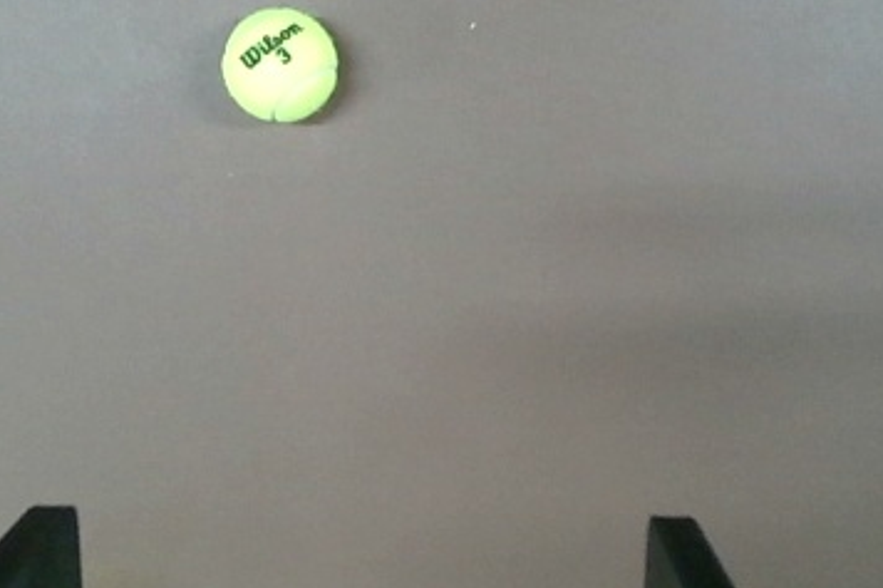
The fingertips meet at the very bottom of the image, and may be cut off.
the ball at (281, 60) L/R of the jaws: left
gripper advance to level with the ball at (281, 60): 15.9 in
